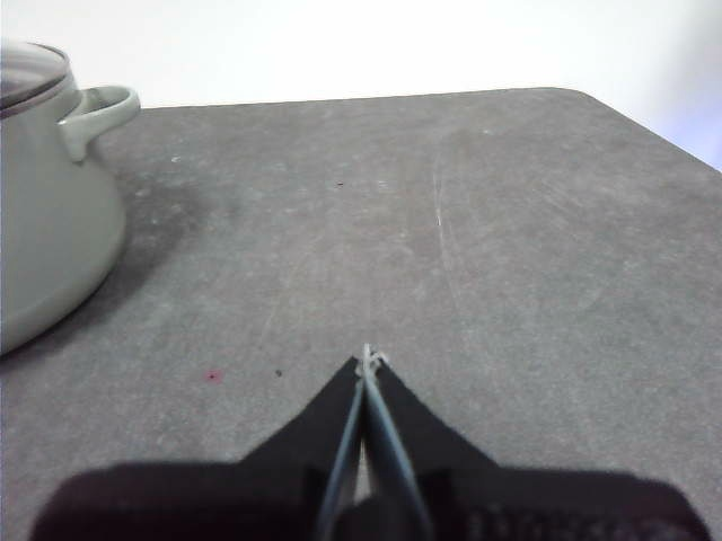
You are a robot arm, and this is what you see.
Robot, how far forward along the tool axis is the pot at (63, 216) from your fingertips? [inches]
Along the tool axis, the pot at (63, 216) sits beyond the tool tip by 6.3 in.
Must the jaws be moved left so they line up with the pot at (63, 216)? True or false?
True.
